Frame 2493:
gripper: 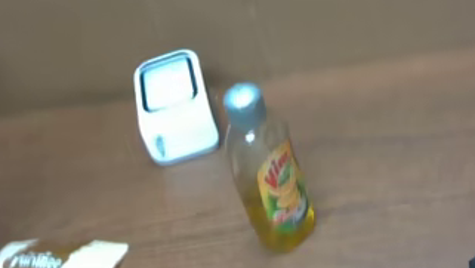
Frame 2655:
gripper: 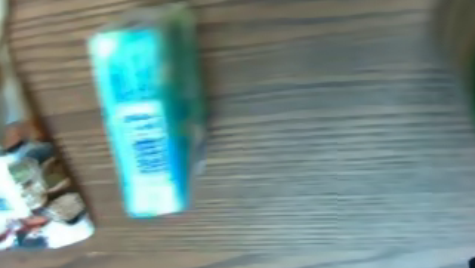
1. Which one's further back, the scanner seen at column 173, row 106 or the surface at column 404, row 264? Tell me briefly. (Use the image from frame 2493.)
I think the scanner seen at column 173, row 106.
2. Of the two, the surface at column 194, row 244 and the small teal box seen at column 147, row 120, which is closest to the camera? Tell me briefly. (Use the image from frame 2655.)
The small teal box seen at column 147, row 120 is in front.
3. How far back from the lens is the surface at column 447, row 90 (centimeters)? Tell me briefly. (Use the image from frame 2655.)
About 19.8cm from the camera.
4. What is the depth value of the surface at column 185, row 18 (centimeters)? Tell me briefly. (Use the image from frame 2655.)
Somewhere near 20.0cm.
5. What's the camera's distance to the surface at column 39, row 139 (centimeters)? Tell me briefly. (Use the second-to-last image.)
It's about 75.7cm away.
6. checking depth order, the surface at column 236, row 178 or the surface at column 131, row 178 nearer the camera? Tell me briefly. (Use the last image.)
That would be the surface at column 131, row 178.
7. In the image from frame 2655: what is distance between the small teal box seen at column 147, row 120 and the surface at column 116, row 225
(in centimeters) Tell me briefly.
The distance is about 11.6cm.
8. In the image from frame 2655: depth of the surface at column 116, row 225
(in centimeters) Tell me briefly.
The depth is 27.0cm.
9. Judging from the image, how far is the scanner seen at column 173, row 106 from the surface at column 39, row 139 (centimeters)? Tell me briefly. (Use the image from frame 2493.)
Approximately 29.4cm.
